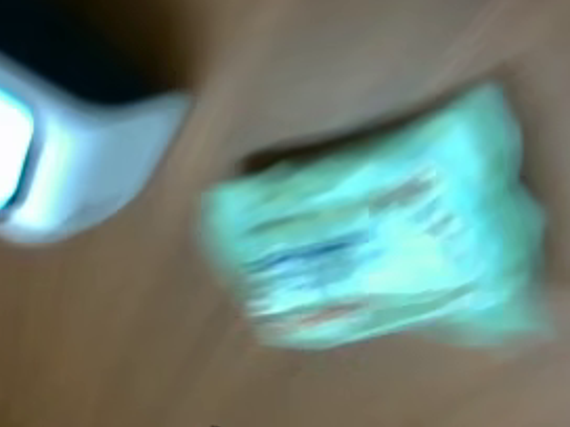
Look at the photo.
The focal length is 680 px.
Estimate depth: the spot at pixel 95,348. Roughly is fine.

46 cm.

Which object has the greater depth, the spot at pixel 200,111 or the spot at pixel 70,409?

The spot at pixel 70,409.

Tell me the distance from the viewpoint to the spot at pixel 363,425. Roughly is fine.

34 cm.

